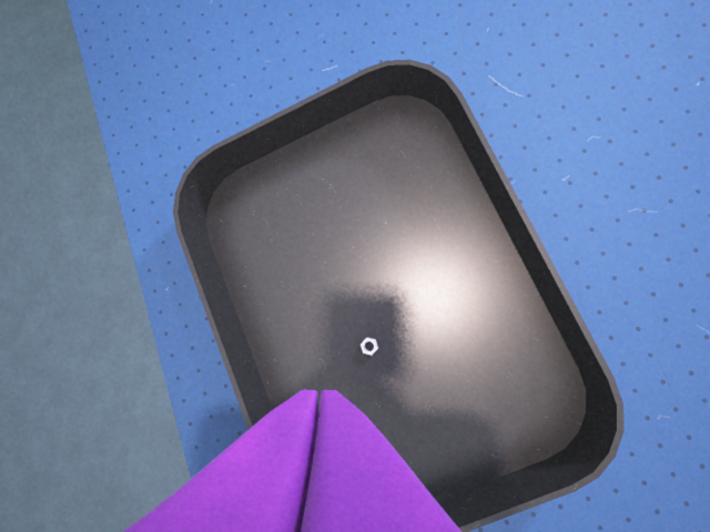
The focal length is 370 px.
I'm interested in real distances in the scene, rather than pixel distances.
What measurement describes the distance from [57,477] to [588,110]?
1.424 m

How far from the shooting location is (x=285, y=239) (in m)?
0.254

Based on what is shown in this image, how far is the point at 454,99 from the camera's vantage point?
8.64 inches

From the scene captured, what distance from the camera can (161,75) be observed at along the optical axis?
0.939ft

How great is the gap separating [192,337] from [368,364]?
12.5 centimetres

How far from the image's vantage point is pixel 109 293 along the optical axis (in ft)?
3.487

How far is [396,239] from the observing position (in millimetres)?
243

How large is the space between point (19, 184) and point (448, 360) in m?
1.463

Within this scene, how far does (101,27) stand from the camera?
0.299m

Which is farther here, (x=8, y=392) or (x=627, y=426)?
(x=8, y=392)

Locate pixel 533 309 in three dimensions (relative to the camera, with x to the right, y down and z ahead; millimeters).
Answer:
(108, 27, 226)

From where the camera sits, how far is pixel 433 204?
0.242 meters

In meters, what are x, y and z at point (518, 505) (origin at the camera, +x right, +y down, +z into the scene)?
(0.082, 0.120, 0.186)

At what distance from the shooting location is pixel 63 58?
117.7cm

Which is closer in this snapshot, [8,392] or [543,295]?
[543,295]

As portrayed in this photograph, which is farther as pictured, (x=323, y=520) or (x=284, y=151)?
(x=284, y=151)

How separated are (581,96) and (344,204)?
16.7cm

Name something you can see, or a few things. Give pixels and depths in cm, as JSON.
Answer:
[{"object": "nut", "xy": [368, 351], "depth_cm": 23.2}, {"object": "tray", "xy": [408, 273], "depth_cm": 23.9}]
